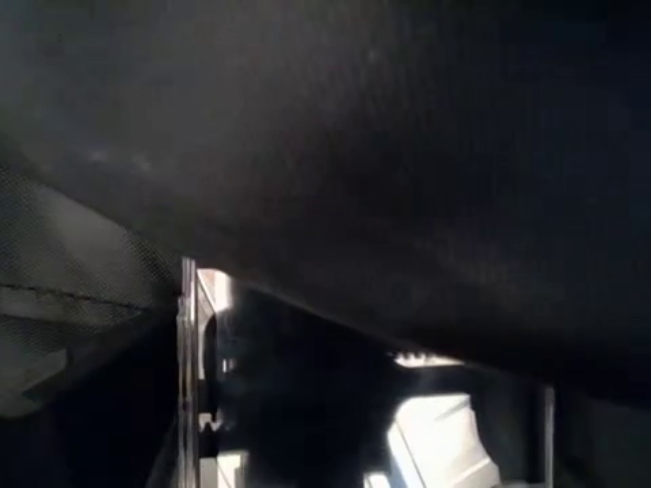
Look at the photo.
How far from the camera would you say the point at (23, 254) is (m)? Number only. 0.098
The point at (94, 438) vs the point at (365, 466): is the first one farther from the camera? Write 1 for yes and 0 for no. 0
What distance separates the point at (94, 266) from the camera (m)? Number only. 0.098
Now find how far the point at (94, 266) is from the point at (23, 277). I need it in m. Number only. 0.017
